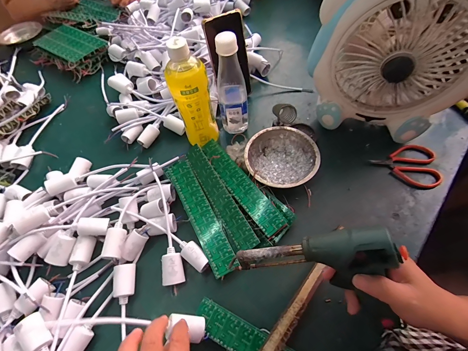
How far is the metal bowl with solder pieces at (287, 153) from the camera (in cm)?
44.7
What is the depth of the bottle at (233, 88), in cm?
44.3
